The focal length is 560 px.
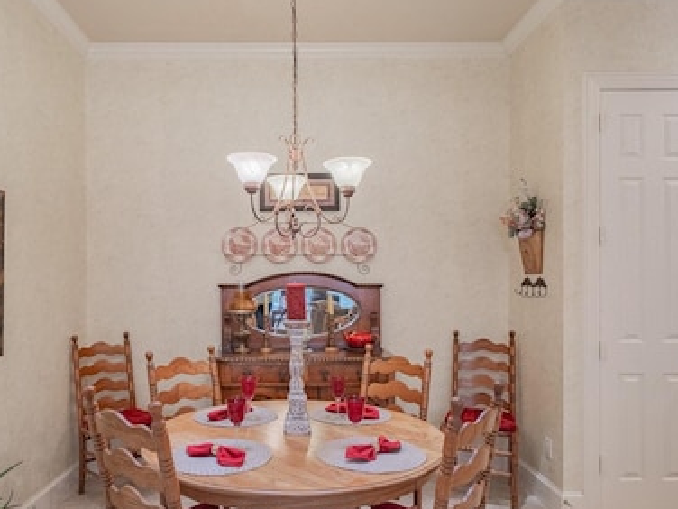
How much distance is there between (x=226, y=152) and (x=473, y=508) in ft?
9.49

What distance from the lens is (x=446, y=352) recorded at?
3980 mm

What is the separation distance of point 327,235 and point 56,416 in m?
2.10

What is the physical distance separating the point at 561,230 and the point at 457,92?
4.44 feet

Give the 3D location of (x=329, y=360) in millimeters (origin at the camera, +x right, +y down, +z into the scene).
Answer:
(-74, 674, 3537)

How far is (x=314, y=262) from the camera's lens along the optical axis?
3956 millimetres

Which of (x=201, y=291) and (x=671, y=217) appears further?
(x=201, y=291)

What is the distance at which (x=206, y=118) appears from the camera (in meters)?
3.90

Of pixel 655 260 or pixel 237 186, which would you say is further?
pixel 237 186

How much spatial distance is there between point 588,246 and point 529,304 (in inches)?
23.8

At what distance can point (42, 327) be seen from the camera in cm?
311

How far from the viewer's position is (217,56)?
3907 mm

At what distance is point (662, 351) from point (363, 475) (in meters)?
2.25

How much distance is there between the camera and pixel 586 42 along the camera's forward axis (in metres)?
3.29

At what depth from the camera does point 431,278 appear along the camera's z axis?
400 cm

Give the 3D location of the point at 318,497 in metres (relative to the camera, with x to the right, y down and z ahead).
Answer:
(-0.07, 0.74, 1.69)

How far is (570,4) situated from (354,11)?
4.04ft

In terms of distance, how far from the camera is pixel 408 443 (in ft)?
7.16

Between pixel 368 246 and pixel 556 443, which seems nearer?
pixel 556 443

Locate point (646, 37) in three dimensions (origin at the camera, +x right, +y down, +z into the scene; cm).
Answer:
(172, -122, 331)

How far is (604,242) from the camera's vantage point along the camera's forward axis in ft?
10.7
